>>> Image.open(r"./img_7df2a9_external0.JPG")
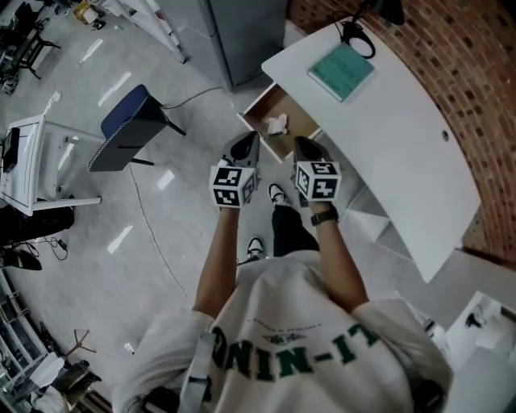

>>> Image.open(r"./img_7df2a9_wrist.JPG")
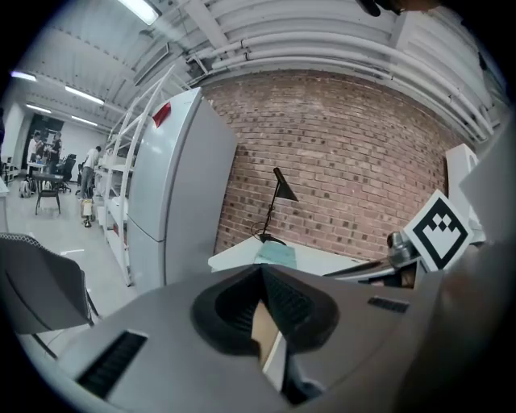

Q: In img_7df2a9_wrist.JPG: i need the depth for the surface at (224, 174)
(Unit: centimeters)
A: 92.2 cm or so.
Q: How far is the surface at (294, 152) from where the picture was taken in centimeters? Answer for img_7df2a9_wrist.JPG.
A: Roughly 89.1 cm.
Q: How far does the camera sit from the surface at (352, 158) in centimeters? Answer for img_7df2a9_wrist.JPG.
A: 75.5 cm or so.
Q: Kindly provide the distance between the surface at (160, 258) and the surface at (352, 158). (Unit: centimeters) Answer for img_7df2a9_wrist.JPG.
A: Roughly 139.4 cm in a straight line.
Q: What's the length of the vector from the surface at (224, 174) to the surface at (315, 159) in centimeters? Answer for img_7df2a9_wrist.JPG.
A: approx 70.6 cm
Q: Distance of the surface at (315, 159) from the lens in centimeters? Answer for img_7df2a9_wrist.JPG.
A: The surface at (315, 159) sits about 84.1 cm away.
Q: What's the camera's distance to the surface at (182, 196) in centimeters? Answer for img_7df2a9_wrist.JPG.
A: 59.9 cm or so.
